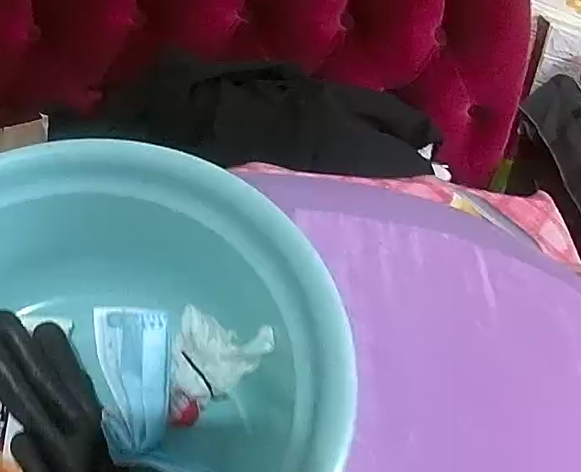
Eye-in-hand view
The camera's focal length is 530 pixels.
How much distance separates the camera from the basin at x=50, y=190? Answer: 27.8 cm
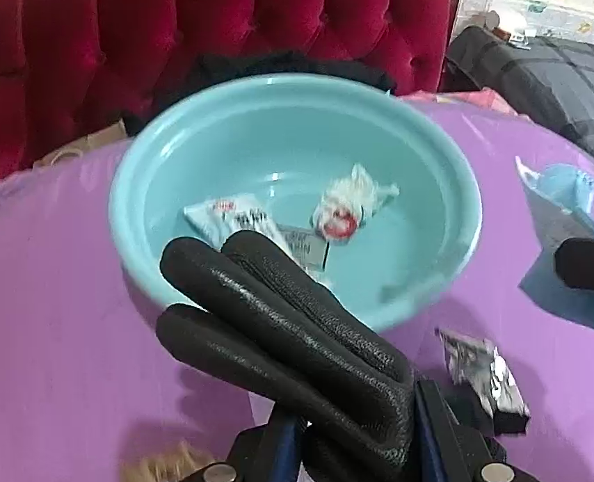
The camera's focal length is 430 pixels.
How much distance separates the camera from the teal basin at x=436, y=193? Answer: 33.4 cm
